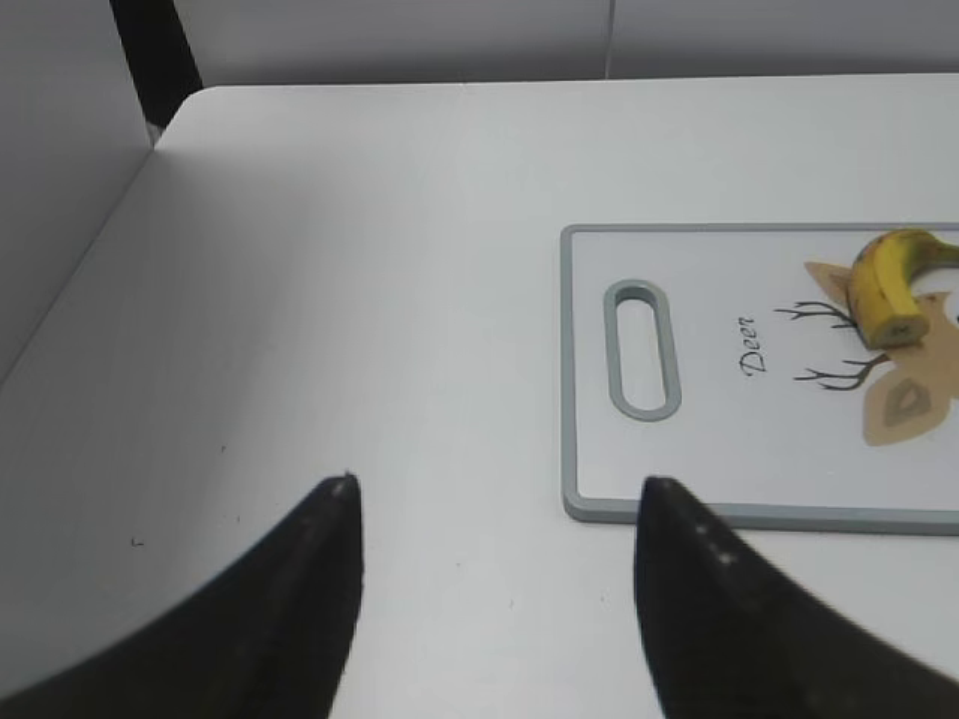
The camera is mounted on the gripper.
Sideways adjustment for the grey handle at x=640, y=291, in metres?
Right 0.099 m
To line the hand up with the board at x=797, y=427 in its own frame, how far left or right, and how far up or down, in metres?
Right 0.168 m / down 0.116 m
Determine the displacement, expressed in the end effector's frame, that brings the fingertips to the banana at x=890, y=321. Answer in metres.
Right 0.225 m / down 0.066 m / forward 0.292 m
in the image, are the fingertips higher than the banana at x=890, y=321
No
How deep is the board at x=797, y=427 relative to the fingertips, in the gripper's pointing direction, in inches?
Around 10.2 in
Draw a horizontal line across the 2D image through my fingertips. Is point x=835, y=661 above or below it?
Below
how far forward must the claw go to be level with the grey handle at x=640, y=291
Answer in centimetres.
Around 35.9 cm
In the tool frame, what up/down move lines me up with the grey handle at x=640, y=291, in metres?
Down 0.068 m
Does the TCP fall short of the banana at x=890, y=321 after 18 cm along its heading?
Yes
